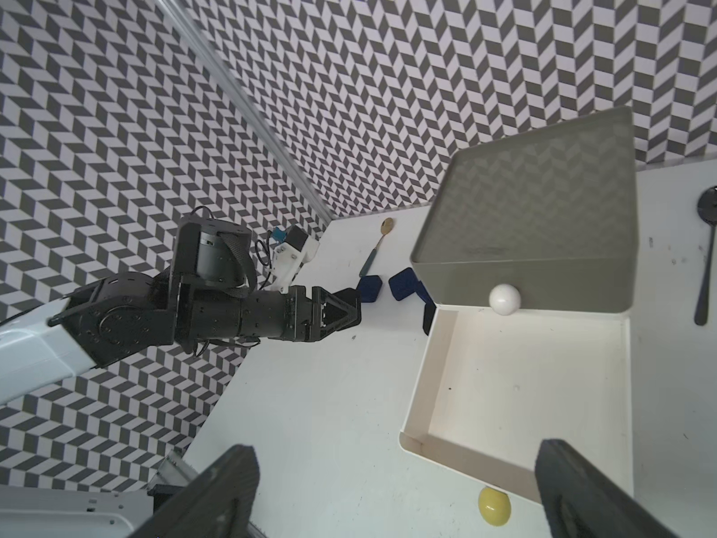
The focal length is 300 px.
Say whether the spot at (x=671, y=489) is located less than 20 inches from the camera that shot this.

yes

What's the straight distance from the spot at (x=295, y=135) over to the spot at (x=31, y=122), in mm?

467 millimetres

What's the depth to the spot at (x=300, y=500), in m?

0.434 metres

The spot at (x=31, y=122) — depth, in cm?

54.3 centimetres

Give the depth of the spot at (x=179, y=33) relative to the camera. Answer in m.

0.699 metres

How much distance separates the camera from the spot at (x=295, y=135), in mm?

801 millimetres

